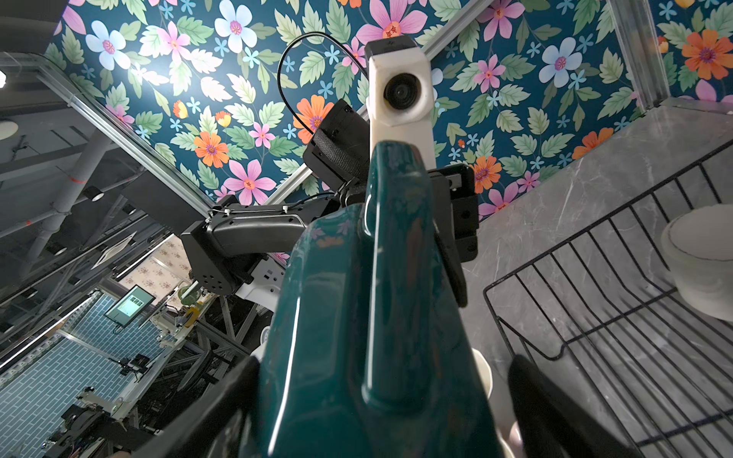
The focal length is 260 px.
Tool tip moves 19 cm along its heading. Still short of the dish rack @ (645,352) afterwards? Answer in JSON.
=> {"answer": false}
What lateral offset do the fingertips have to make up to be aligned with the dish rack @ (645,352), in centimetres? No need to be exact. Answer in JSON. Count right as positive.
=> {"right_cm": 31}
